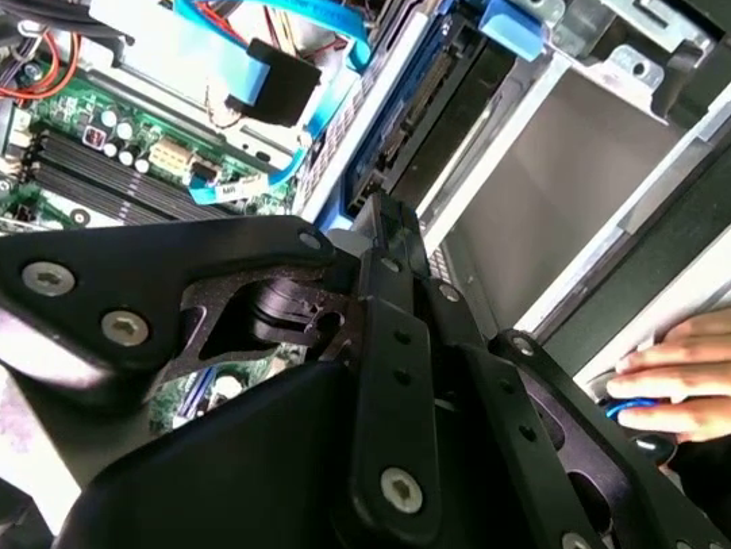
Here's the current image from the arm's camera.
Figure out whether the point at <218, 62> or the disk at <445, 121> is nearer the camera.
Should be the point at <218, 62>.

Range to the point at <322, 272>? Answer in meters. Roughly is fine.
0.11 meters, roughly.

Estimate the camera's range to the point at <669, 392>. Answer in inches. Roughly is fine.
Somewhere near 15 inches.

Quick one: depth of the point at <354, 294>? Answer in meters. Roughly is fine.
The depth is 0.11 meters.

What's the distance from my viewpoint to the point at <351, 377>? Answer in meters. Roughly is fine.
About 0.08 meters from the camera.

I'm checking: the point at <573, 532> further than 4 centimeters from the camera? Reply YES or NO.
YES

